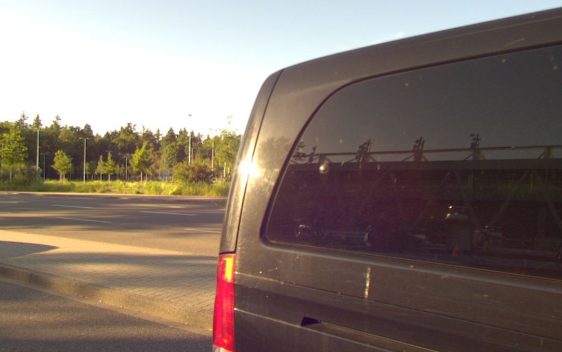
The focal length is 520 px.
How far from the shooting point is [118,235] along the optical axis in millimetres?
11986

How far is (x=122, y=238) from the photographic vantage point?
1129 centimetres

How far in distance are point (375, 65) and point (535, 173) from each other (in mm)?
455

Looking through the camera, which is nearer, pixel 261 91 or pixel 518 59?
pixel 518 59

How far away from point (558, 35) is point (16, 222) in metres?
16.7

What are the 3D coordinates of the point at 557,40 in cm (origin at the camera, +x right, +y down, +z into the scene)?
(61, -30, 126)

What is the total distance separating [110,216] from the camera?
1725cm

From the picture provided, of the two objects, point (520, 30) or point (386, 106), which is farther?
point (386, 106)

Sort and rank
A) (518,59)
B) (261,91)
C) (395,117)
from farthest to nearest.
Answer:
(261,91)
(395,117)
(518,59)

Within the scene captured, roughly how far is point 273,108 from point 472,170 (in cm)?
60

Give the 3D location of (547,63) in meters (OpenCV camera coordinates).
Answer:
(0.60, -0.25, 1.28)

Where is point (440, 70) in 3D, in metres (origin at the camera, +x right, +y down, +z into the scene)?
(0.39, -0.26, 1.38)

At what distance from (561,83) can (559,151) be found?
0.15m

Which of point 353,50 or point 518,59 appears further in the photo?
point 353,50

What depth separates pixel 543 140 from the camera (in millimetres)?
1276

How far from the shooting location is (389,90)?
4.83 feet

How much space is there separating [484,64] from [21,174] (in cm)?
4894

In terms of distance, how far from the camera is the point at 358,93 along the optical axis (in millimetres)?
1475

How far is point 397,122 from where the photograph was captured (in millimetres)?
1408

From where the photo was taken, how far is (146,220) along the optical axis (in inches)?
636

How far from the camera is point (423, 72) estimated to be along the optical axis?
1428 mm

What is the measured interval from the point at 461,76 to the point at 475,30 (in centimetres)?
11

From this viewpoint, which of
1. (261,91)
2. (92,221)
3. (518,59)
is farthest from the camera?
(92,221)
